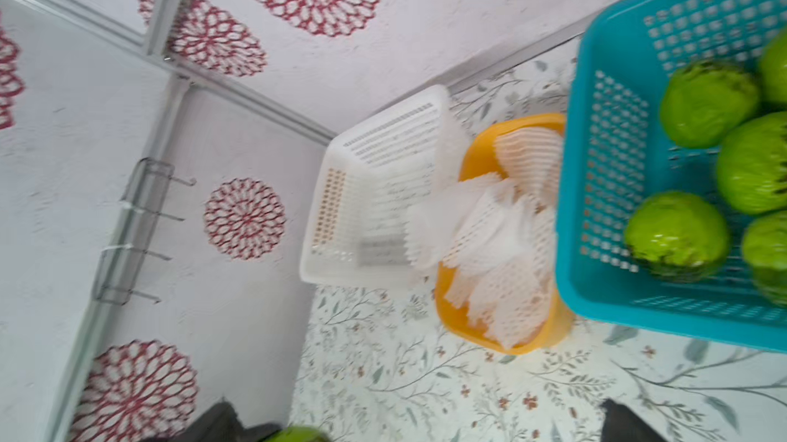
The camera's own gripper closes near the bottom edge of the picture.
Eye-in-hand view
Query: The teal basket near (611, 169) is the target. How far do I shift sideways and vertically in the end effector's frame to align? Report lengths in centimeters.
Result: right by 17.6 cm, down by 3.1 cm
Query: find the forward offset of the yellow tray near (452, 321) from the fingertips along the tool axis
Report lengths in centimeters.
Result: 28.4 cm
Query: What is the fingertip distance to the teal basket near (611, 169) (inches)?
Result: 12.7 in
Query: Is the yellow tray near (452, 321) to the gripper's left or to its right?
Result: right
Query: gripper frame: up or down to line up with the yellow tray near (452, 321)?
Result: down
